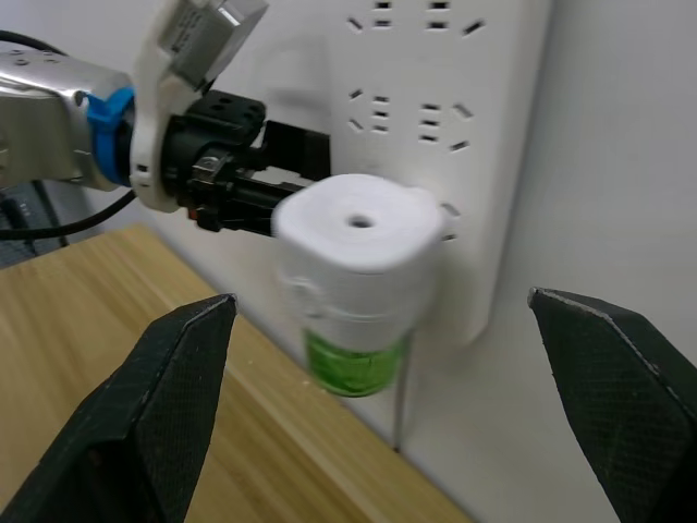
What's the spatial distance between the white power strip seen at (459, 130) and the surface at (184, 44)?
~11.9 centimetres
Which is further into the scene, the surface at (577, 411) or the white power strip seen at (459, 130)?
the white power strip seen at (459, 130)
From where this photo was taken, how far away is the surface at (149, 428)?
~6.0 centimetres
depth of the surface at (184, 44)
~17.4 centimetres
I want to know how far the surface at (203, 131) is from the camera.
~20.6 centimetres
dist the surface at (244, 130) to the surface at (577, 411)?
~18.5 centimetres
